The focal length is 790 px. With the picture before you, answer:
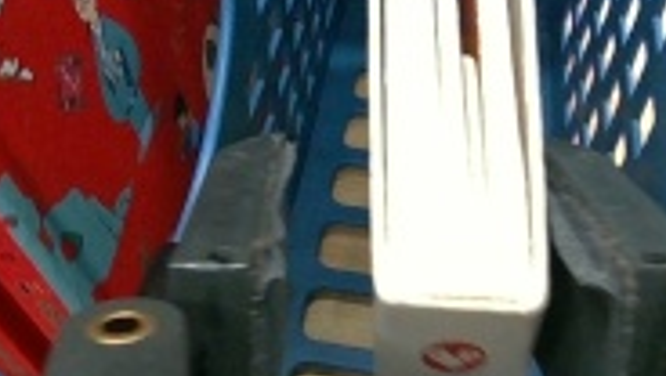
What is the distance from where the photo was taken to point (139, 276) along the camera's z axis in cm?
15.6

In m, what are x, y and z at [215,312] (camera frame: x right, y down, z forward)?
(-0.011, 0.012, 0.074)

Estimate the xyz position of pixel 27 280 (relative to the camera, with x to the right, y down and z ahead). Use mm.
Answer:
(-49, 15, 126)

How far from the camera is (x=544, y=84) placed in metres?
0.28

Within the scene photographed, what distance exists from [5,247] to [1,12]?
0.115 ft

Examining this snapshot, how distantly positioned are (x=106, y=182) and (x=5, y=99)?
0.109ft

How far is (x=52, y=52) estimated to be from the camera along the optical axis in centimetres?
12.5

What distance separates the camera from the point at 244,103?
15.6 centimetres

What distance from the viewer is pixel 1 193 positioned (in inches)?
4.39

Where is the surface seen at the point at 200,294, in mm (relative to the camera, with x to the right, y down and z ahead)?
(-12, 10, 74)

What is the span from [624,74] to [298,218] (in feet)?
0.34

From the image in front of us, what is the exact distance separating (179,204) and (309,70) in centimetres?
7.8

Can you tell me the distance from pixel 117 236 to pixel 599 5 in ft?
0.48

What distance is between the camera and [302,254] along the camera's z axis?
0.755 ft

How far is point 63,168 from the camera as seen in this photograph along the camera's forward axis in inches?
5.04

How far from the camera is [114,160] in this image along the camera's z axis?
146 mm

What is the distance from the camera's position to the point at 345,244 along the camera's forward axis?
235 mm
